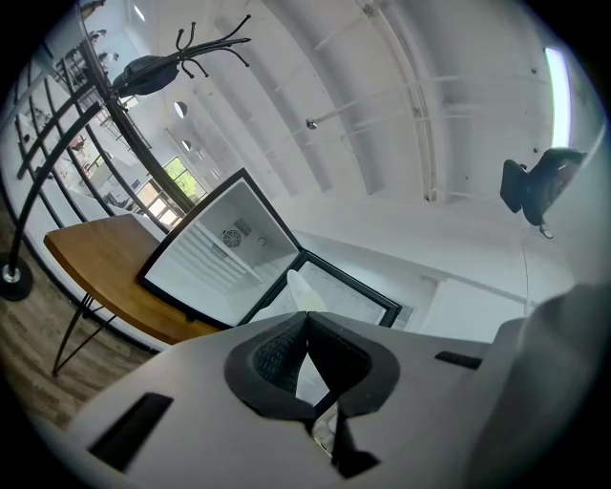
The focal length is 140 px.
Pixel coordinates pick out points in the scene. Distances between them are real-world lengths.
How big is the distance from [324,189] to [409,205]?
7.358 feet

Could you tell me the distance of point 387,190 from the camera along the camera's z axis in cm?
291.6

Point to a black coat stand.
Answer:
(144, 72)

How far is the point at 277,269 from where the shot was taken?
65.8 centimetres

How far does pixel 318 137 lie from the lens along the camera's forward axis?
9.033ft

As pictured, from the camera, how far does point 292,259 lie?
2.264 feet

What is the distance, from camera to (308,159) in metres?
3.366

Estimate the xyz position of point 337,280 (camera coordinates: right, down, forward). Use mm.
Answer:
(115, 137, 517)

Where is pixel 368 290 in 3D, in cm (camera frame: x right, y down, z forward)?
(21.3, 16.5, 46.4)

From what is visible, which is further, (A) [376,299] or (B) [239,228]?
(B) [239,228]

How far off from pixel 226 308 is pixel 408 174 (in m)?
3.299

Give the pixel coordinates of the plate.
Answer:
(304, 286)

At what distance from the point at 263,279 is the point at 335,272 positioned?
331 mm

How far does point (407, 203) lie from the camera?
8.478 ft

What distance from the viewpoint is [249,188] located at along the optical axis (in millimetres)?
504

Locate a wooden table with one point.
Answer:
[96,273]

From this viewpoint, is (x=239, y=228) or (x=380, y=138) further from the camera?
(x=380, y=138)

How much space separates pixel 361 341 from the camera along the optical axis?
63 mm

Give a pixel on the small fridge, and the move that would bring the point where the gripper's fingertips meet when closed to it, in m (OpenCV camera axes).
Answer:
(219, 259), offset (-0.432, 0.024, 0.526)

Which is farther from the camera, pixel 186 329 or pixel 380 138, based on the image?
pixel 380 138

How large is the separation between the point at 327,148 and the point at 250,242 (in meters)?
3.106
